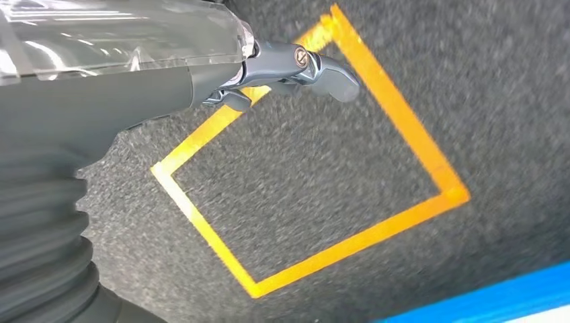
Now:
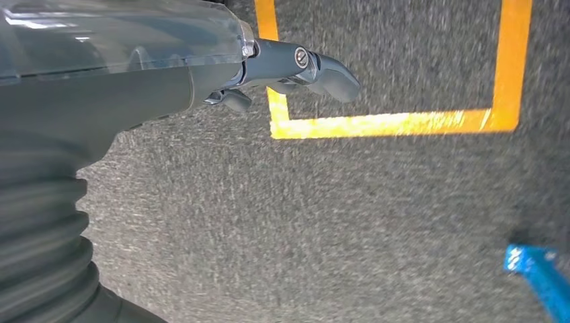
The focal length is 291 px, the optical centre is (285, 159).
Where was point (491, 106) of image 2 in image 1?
hidden
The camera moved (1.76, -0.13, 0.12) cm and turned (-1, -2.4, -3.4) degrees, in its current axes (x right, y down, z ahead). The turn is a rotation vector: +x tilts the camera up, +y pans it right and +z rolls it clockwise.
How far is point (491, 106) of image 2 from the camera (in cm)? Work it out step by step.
In image 1: hidden, so can't triangulate
Depth by eye ≈ 40.6 cm
